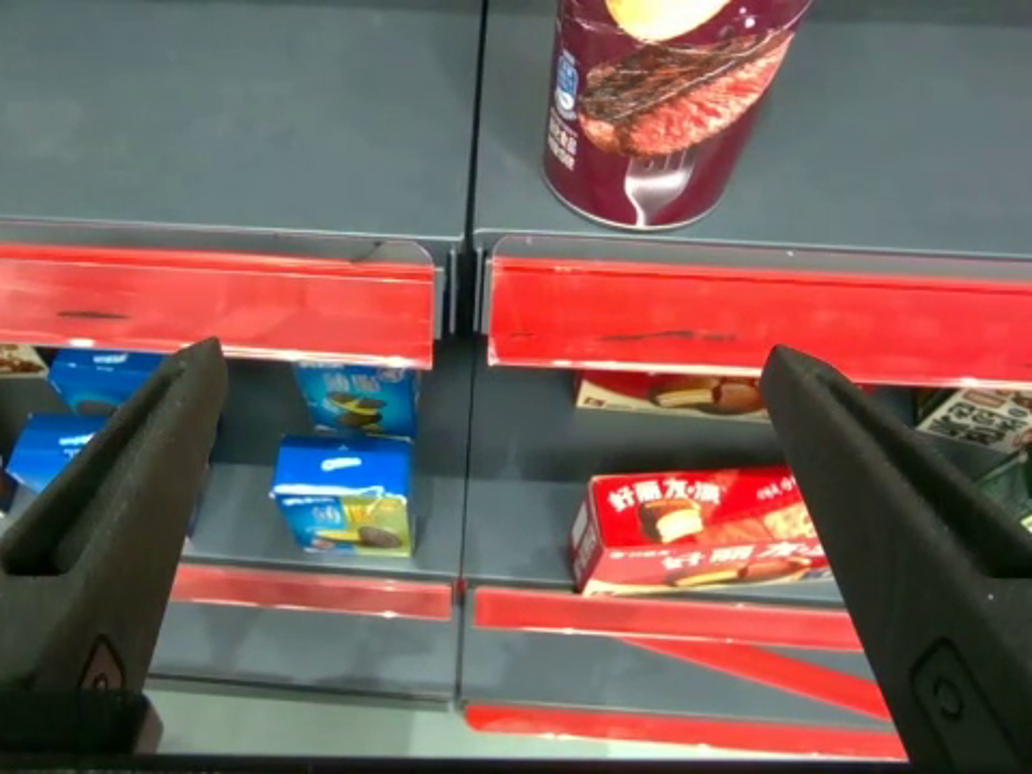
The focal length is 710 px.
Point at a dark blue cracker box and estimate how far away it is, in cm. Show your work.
Location: (338, 491)
Edge pixels: (271, 496), (407, 496)
Size in pixels = 407 - 271 = 136 px
Actual size ≈ 9.3 cm
Depth = focal length · actual size / size in pixels = 710 · 9.3 / 136 = 48.6 cm
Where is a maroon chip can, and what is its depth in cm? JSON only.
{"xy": [663, 63], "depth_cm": 18.4}
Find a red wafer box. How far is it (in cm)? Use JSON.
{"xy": [697, 527], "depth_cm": 47.6}
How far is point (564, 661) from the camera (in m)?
0.822
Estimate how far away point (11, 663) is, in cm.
6.6
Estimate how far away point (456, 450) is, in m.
0.613
